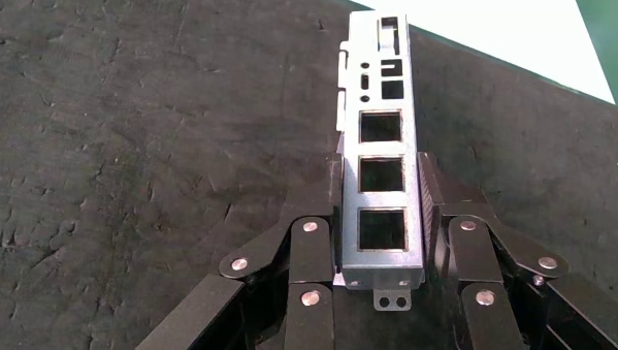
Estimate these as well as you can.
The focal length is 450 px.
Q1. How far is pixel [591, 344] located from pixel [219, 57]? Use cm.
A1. 16.2 centimetres.

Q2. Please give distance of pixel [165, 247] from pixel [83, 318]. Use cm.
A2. 2.9 centimetres.

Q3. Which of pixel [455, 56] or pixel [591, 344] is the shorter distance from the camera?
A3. Pixel [591, 344].

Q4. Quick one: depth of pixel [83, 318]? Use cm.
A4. 13.0 centimetres.

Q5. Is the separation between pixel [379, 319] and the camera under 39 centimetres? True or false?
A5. True.

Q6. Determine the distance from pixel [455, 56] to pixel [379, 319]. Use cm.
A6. 16.3 centimetres.

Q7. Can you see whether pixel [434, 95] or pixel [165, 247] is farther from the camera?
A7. Pixel [434, 95].

